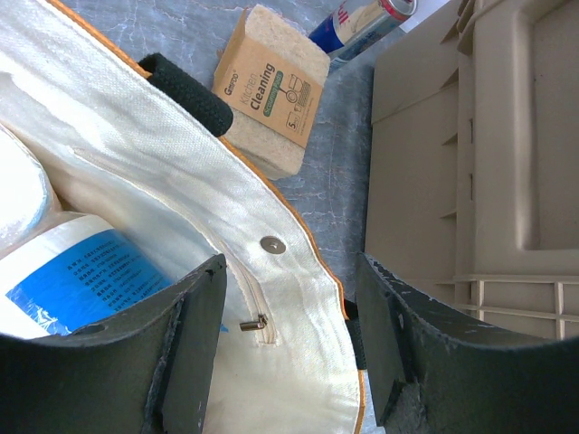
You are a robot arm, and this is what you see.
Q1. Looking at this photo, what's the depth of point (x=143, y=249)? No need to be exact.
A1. roughly 9 in

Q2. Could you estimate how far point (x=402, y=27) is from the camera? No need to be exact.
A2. roughly 21 in

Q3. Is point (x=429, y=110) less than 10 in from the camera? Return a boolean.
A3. false

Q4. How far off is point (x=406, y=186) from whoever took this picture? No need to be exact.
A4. roughly 15 in

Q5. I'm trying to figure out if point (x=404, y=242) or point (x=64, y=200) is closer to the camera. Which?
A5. point (x=64, y=200)

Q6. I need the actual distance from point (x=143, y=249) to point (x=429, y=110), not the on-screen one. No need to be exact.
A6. roughly 12 in

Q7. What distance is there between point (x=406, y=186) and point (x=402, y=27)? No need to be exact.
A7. roughly 12 in

